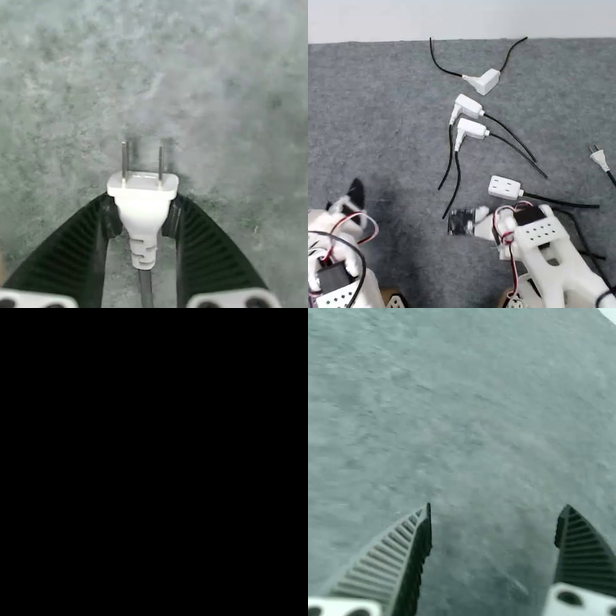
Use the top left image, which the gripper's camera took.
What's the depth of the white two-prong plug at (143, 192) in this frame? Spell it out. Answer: One hundred four millimetres
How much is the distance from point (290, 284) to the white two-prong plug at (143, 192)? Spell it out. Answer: Ninety-four millimetres
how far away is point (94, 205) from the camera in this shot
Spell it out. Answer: One hundred nine millimetres
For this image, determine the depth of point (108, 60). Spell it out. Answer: Ninety-nine millimetres
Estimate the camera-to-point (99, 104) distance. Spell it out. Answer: One hundred five millimetres
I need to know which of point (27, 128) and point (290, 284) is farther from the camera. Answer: Point (290, 284)
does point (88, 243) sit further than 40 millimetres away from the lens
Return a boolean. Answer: True
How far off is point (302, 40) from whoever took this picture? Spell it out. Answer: Ninety-eight millimetres
